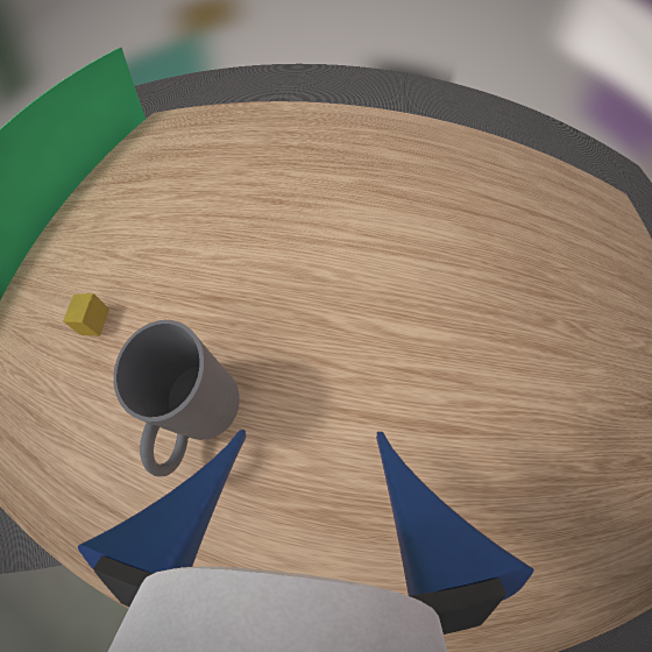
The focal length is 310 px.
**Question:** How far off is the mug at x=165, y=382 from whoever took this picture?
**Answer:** The depth is 24.9 cm.

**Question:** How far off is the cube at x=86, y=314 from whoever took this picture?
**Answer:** The depth is 26.3 cm.

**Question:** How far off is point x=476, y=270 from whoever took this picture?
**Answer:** The depth is 32.7 cm.

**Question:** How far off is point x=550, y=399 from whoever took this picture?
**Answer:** The depth is 25.5 cm.

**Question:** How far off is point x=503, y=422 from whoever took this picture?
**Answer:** The depth is 24.7 cm.

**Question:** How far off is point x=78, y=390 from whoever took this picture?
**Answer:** The depth is 25.8 cm.

